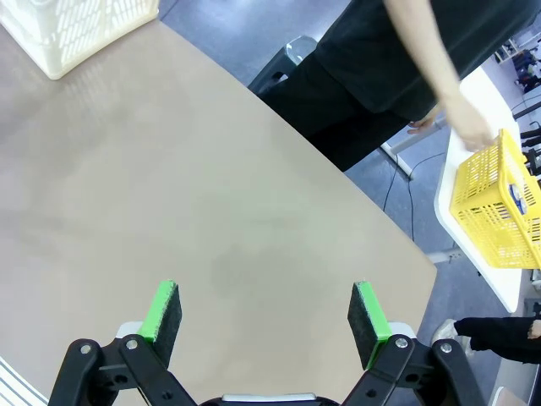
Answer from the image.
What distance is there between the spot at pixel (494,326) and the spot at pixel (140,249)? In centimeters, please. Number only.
189.3
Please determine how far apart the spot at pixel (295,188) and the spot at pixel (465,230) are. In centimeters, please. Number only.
49.8
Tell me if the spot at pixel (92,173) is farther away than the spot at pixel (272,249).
No.
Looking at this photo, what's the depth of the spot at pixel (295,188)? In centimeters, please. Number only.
52.0
